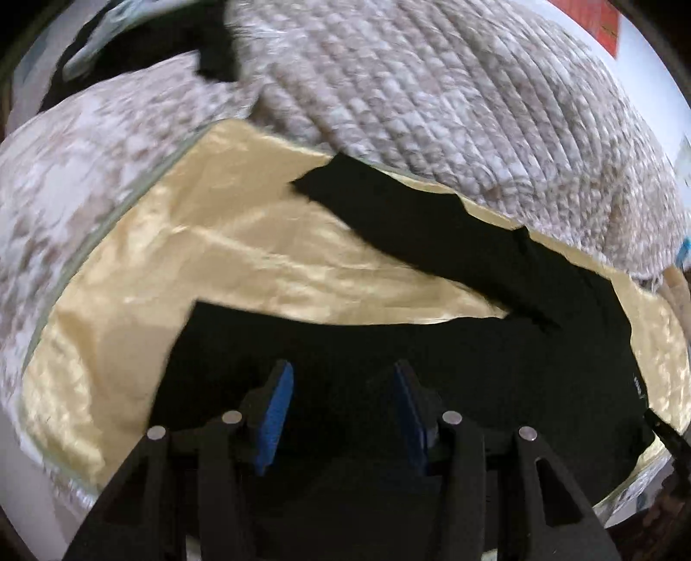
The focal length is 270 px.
For this image, is pixel (x=519, y=235) less than 190 millimeters away from the camera? True or false? false
what depth is the tan satin sheet at pixel (x=259, y=268) at approximately 208 millimeters
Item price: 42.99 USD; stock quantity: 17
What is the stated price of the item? 42.99 USD
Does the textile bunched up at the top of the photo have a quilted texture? Yes, it has a quilted texture.
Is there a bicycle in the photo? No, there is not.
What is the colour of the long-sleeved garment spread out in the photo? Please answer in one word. Black
